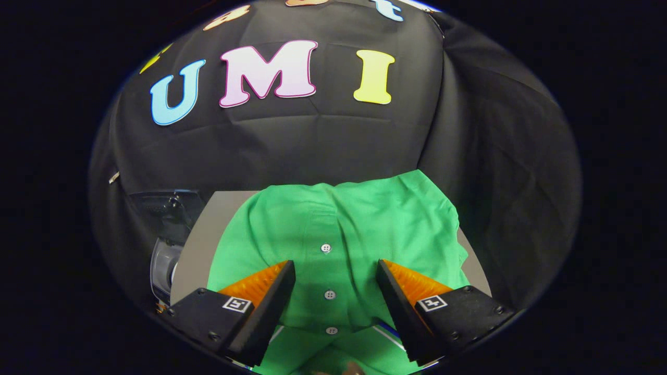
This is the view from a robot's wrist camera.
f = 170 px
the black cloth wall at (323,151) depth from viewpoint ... 64.8 cm.
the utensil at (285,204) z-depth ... No utensil in view.
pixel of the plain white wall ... Not in frame.
